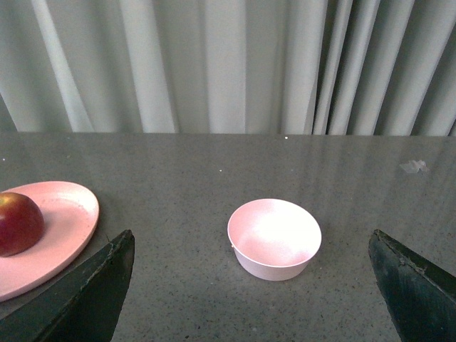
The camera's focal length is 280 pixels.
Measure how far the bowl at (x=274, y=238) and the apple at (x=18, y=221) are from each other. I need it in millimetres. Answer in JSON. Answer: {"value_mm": 354}
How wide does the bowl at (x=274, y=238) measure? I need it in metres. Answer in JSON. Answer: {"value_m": 0.125}
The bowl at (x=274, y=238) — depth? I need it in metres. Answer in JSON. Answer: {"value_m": 0.426}
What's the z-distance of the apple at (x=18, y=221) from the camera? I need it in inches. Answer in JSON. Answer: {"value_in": 14.7}
